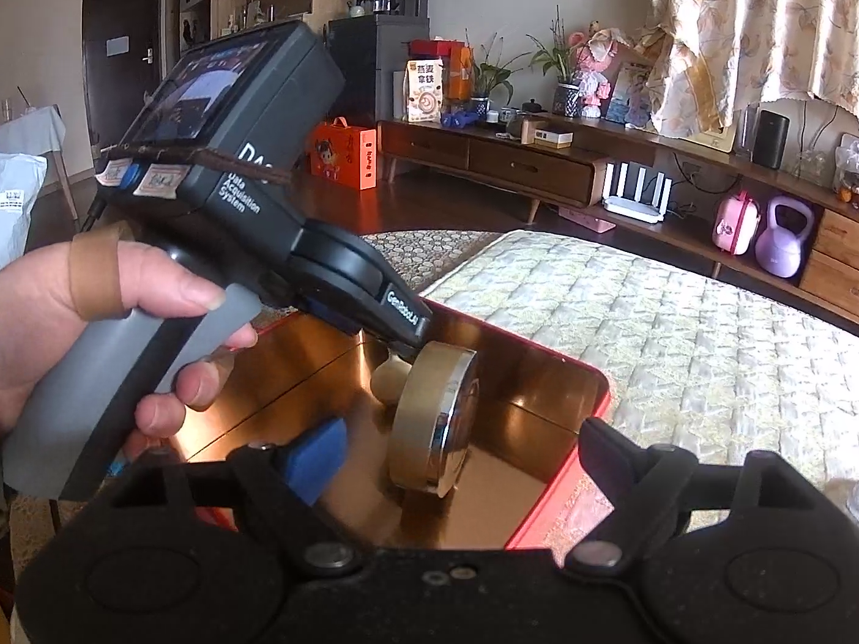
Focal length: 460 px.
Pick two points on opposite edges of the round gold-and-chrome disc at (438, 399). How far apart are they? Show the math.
Physical size: about 7.0 cm
Opposite edges: (415, 490), (453, 345)
Apparent size = sqrt((453 - 415)^2 + (490 - 345)^2) = 150 px
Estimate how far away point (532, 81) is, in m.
1.89
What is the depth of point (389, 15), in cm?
190.8
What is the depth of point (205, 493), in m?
0.08
